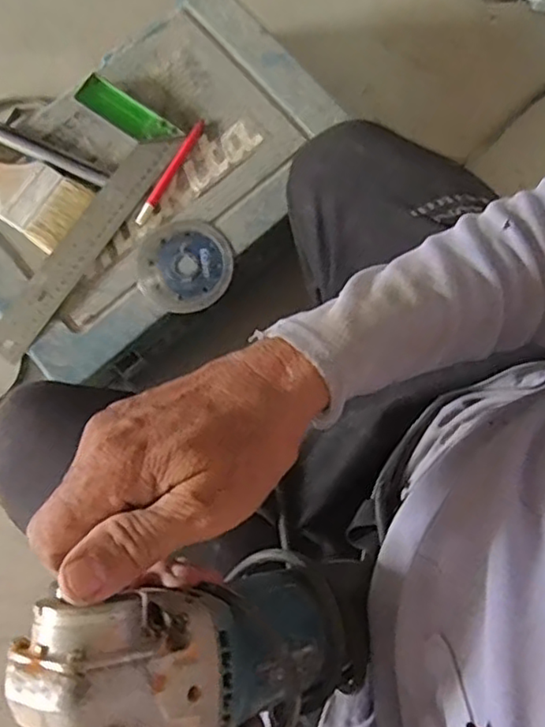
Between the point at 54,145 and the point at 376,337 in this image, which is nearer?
the point at 376,337

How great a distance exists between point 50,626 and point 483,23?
3.056 ft

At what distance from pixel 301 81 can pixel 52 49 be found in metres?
0.383

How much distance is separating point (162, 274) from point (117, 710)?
0.488m

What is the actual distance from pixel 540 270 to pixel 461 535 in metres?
0.133

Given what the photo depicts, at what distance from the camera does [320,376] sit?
0.876 feet

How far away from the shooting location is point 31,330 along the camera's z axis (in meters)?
0.646

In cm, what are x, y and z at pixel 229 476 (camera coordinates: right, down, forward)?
(-1.7, 4.4, 24.6)

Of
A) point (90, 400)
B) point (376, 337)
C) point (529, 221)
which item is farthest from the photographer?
point (90, 400)

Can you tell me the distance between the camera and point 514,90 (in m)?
0.854

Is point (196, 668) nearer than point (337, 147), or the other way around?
point (196, 668)

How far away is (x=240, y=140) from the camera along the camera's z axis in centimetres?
69.0

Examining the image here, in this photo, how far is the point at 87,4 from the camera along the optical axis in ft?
2.775

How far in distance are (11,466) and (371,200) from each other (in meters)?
0.355

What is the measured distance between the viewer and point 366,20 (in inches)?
32.26

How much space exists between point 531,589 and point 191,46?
2.173 feet

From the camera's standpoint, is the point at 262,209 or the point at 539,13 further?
the point at 539,13

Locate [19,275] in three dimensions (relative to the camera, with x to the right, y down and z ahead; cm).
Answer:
(-26.4, -9.2, 65.7)

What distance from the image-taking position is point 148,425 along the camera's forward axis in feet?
0.829

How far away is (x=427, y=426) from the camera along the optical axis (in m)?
0.463

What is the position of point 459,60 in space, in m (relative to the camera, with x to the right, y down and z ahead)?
(0.250, -0.406, 0.852)

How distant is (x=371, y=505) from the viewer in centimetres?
42.7

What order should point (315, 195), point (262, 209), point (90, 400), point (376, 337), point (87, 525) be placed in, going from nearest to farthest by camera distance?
point (87, 525)
point (376, 337)
point (90, 400)
point (315, 195)
point (262, 209)
